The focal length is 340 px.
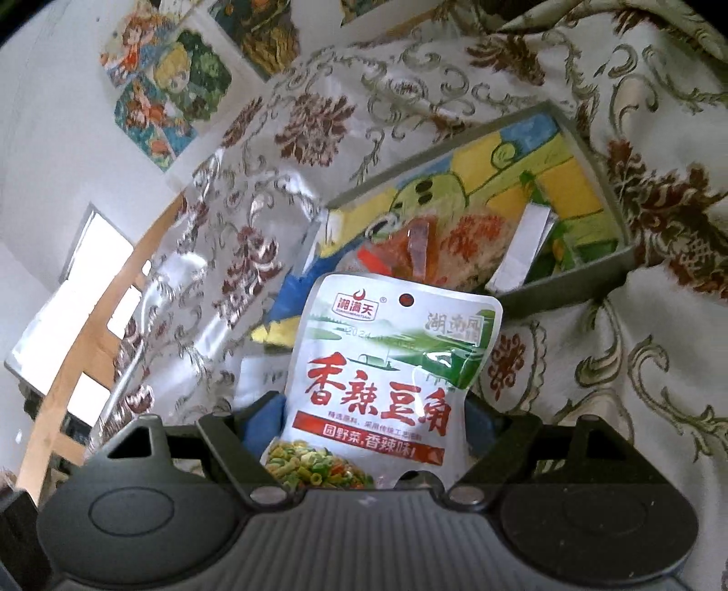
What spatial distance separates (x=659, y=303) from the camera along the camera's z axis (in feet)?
0.439

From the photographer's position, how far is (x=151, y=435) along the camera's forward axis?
0.069 metres

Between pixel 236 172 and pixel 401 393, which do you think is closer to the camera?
pixel 401 393

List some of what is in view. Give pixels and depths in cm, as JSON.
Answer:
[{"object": "white bean-snack pouch", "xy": [387, 373], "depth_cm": 13.4}]

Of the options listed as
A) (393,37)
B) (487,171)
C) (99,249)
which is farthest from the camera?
(99,249)

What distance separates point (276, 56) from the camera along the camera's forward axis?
743 mm

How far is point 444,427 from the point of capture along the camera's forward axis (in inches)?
4.83

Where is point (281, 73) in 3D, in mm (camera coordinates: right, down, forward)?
(-211, -583, 637)

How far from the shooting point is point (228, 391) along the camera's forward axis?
1.130 feet

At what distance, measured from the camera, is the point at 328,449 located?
12.3cm

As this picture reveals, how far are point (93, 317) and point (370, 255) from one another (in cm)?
67.1

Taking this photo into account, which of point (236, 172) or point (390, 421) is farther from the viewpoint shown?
point (236, 172)

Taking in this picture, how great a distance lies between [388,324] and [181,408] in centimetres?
35.8

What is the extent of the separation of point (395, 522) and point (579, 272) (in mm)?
172

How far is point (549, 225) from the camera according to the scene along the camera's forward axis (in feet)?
0.674

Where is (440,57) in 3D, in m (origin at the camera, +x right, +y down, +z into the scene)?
(0.112, -0.405, 0.406)

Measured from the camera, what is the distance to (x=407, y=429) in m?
0.123

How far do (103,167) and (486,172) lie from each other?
1486mm
